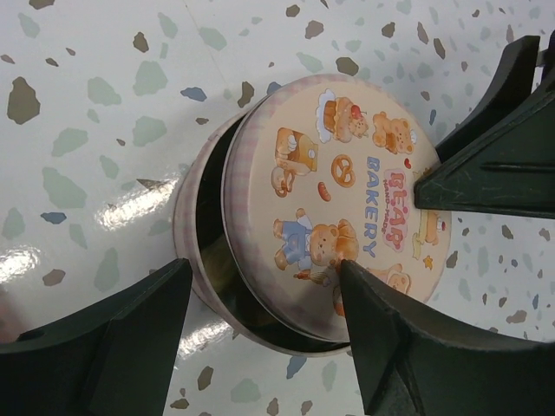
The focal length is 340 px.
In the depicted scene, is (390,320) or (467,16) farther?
(467,16)

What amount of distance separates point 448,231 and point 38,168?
228 mm

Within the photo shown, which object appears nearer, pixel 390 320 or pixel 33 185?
pixel 390 320

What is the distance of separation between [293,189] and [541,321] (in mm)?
344

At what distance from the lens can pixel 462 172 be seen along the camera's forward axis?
0.560 ft

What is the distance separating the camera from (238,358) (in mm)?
212

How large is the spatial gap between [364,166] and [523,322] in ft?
0.936

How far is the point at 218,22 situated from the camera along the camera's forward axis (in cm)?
22.7

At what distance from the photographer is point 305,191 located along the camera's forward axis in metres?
0.148

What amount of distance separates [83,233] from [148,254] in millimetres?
36

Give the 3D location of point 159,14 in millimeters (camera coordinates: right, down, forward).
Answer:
(-78, -124, 211)

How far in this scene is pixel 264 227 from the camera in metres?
0.136

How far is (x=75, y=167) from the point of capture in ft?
0.606

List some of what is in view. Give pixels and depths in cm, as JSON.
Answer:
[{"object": "tin", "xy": [192, 235], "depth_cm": 13.3}, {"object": "lid", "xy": [338, 199], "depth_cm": 15.6}]

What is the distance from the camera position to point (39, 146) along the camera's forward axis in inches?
7.04

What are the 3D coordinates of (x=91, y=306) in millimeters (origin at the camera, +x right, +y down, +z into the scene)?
(-52, 26, 92)

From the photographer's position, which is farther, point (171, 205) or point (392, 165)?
point (171, 205)

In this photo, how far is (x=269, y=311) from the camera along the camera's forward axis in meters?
0.142
